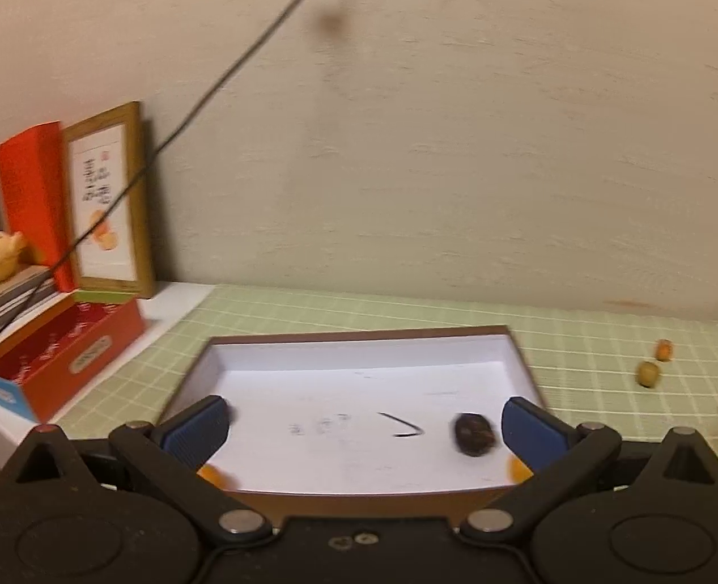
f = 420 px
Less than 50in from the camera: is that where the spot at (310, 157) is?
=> yes
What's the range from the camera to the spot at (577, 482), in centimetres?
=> 6.7cm.
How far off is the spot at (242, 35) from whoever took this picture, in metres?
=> Somewhere near 0.525m.
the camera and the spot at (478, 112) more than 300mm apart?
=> yes
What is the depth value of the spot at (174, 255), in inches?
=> Depth: 28.9in.
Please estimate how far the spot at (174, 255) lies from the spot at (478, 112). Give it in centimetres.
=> That's roughly 57.5cm.
